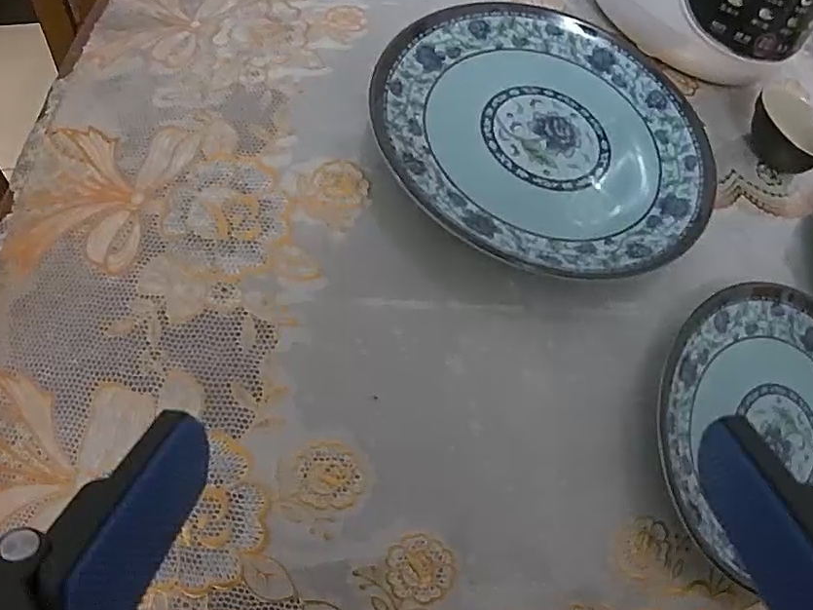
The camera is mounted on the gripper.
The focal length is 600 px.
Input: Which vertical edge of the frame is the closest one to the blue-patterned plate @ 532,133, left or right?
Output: right
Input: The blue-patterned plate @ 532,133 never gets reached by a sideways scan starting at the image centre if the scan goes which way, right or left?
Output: left
